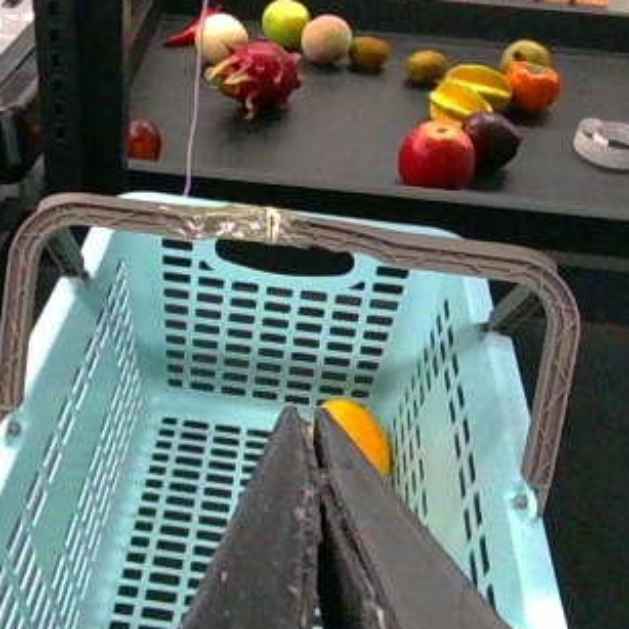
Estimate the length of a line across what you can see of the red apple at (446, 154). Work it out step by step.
Physical size ≈ 9.4 cm
Opposite edges: (400, 151), (474, 157)
Size in the image = √((474 - 400)² + (157 - 151)²) = 74 px
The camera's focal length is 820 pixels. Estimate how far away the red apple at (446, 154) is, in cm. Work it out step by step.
Depth = focal length × physical size / size in the image = 820 × 9.4 / 74 = 104.2 cm
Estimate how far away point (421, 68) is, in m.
1.38
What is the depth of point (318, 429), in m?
0.09
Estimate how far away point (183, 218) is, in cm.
41.2
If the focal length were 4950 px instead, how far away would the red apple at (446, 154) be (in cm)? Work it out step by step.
Depth = focal length × physical size / size in the image = 4950 × 9.4 / 74 = 628.8 cm
